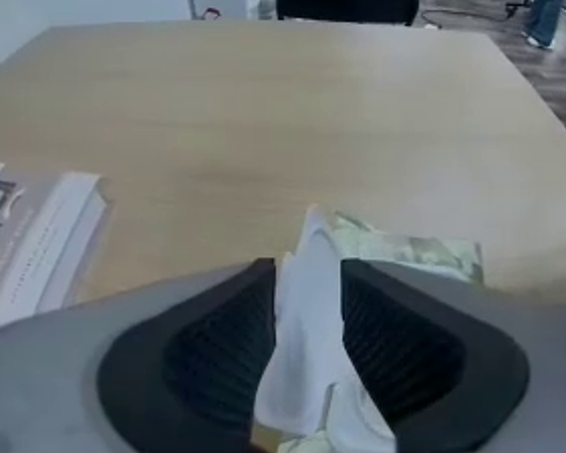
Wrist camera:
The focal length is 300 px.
From the look of it, pixel (458, 5) is 92.1 inches from the camera.
Straight-line distance, pixel (129, 51) to pixel (458, 5): 137.2 inches.
Along the camera's viewing axis, pixel (287, 212) is 11.0 inches out.
From the lens, pixel (109, 121) is about 13.8 inches away.
Depth comparison of pixel (426, 25) and pixel (129, 51): the farther is pixel (426, 25).
Taking depth into account, pixel (166, 166) and pixel (426, 25) are 107.7 inches apart.
The distance from the camera to pixel (166, 166) is 12.3 inches.
